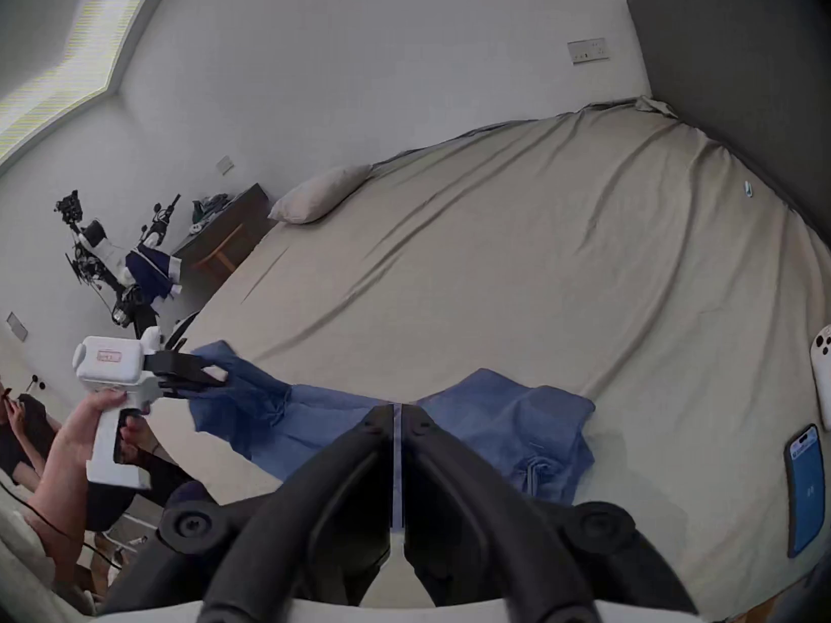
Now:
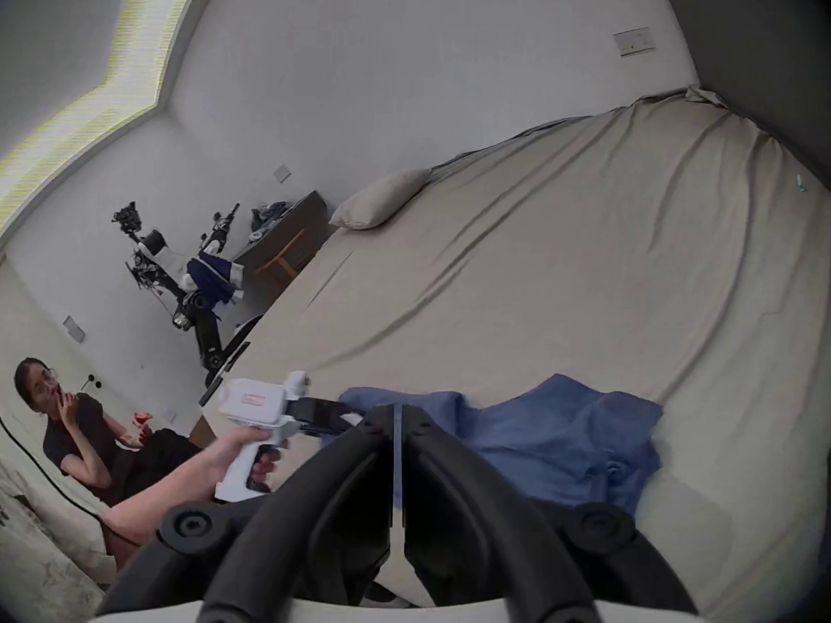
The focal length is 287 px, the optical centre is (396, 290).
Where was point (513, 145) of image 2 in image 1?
[456, 145]
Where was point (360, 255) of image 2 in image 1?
[296, 250]
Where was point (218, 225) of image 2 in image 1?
[158, 217]
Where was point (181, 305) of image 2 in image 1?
[120, 301]
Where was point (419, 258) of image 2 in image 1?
[353, 253]
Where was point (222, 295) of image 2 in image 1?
[161, 290]
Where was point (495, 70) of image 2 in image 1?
[444, 70]
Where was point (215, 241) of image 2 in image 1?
[154, 233]
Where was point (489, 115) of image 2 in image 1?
[434, 114]
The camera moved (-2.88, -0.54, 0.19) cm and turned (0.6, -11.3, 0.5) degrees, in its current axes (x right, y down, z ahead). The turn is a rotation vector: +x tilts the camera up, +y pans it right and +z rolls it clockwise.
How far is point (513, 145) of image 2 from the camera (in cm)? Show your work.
Match in image 1: (456, 145)
Lens distortion: too large to triangulate
Estimated depth ≈ 105.7 cm
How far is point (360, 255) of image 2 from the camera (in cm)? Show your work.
Match in image 1: (296, 250)
Lens distortion: small
Corrected for the turn = (296, 250) rotated by (-0.6, 11.3, -0.5) degrees = (356, 255)
Parallax in x = 356 - 360 = -4 px, too small to triangulate
Estimated depth ≈ 108.2 cm
